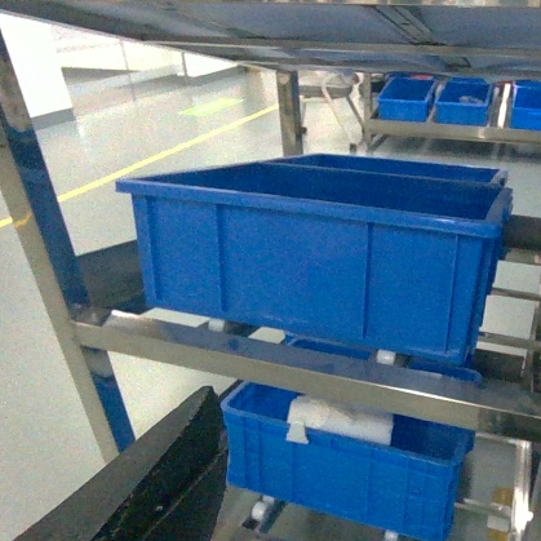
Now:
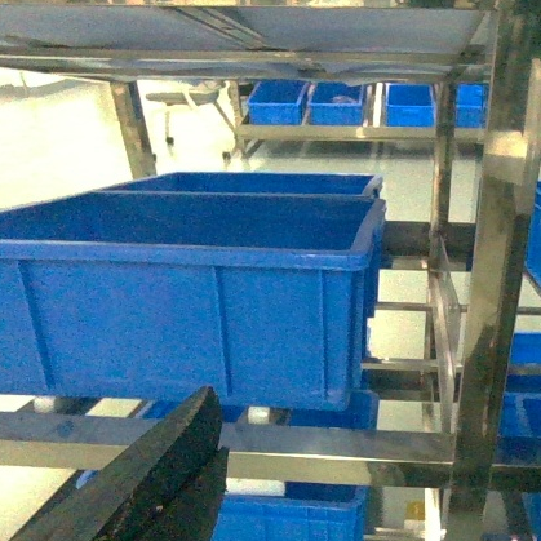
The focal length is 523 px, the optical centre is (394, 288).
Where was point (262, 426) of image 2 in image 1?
[388, 367]
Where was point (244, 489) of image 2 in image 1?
[355, 432]
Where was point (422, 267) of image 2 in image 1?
[537, 262]
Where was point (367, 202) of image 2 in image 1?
[495, 188]
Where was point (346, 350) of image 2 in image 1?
[469, 310]
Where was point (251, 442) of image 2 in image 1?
[377, 377]
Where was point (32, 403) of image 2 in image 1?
[208, 323]
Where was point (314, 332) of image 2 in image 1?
[444, 290]
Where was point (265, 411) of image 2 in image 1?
[391, 355]
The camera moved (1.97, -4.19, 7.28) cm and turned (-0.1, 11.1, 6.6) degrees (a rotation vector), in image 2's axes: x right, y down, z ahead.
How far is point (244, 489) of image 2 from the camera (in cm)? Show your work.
In image 1: (355, 432)
Lens distortion: small
With the camera's turn undone = (355, 432) rotated by (0.1, -11.1, -6.6) degrees = (268, 445)
Parallax in y = 445 - 489 = -44 px
Pixels from centre = 445 - 288 = 157 px
Depth = (focal length * move down - pixels from centre * move ahead) / parallax = (523 * (-4.19) - 157 * 7.28) / (-44) = (-2191.37 - 1142.96) / (-44) = -3334.33 / (-44) = 75.8 cm
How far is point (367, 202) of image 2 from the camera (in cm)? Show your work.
In image 1: (495, 188)
Lens distortion: small
With the camera's turn undone = (495, 188) rotated by (0.1, -11.1, -6.6) degrees = (381, 184)
Parallax in y = 184 - 202 = -18 px
Pixels from centre = 184 - 288 = -104 px
Depth = (focal length * move down - pixels from centre * move ahead) / parallax = (523 * (-4.19) - (-104) * 7.28) / (-18) = (-2191.37 - (-757.12)) / (-18) = -1434.25 / (-18) = 79.7 cm
